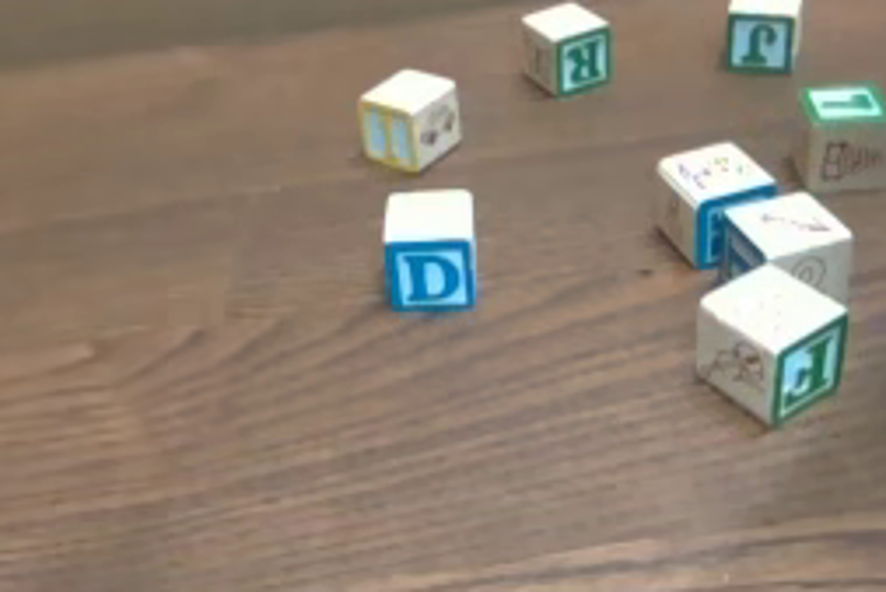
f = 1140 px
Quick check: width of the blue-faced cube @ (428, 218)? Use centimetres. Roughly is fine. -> 3cm
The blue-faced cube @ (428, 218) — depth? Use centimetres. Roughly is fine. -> 39cm
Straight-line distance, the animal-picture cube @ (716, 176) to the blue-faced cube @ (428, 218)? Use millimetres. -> 101mm
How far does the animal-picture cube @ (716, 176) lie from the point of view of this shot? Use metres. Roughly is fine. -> 0.39m
